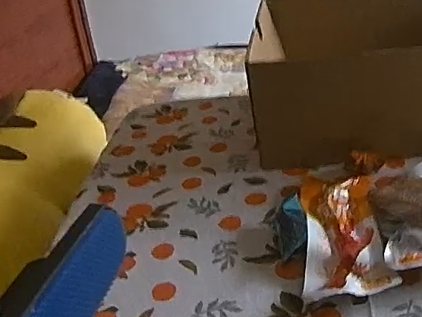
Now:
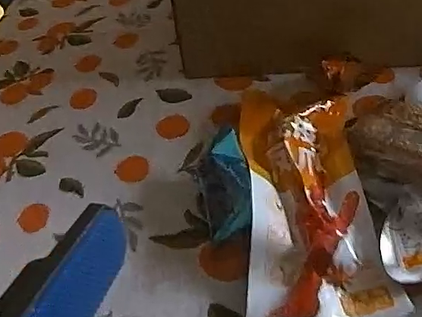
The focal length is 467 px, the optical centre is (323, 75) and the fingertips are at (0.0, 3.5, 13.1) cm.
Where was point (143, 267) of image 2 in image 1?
[239, 274]
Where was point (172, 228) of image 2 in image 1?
[257, 253]
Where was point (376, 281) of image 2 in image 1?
[382, 274]
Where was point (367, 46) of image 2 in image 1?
[385, 141]
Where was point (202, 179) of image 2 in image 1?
[276, 225]
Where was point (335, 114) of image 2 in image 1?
[361, 186]
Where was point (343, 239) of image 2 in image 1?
[362, 250]
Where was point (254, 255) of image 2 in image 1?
[308, 261]
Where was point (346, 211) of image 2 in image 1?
[365, 237]
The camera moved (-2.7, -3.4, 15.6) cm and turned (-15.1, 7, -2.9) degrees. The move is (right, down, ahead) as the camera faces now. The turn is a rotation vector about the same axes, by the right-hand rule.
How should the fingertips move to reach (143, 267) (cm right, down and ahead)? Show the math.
Same point in image 1: (239, 274)
Lens distortion: noticeable, but triangulation still works here
Corrected for the turn = (239, 274) rotated by (15.1, -7, 2.9) degrees = (180, 138)
Shift in y = 138 − 267 = -129 px
Pixels from centre = 138 − 75 = 63 px
Depth = (focal length × move down − pixels from centre × move ahead) ÷ shift = (467 × (-3.4) − 63 × 15.6) ÷ (-129) = (-1587.8 − 982.8) ÷ (-129) = -2570.6 ÷ (-129) = 19.9 cm
Right of the camera ≈ -8.6 cm
Down from the camera ≈ 9.2 cm
From the fingertips = (right, down, depth) − fingertips = (-8.6, 9.2, 19.9) − (0.0, 3.5, 13.1) = (-8.6, 5.7, 6.8) cm
Is that point where the fingertips would close? no
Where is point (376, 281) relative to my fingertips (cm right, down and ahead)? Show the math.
Same point in image 1: (382, 274)
Lens distortion: noticeable, but triangulation still works here
Corrected for the turn = (382, 274) rotated by (15.1, -7, 2.9) degrees = (316, 141)
Shift in y = 141 − 281 = -140 px
Pixels from centre = 141 − 75 = 66 px
Depth = (focal length × move down − pixels from centre × move ahead) ÷ shift = (467 × (-3.4) − 66 × 15.6) ÷ (-140) = (-1587.8 − 1029.6) ÷ (-140) = -2617.4 ÷ (-140) = 18.7 cm
Right of the camera ≈ 2.3 cm
Down from the camera ≈ 8.9 cm
From the fingertips = (right, down, depth) − fingertips = (2.3, 8.9, 18.7) − (0.0, 3.5, 13.1) = (2.3, 5.4, 5.6) cm
Is that point where the fingertips would close? no
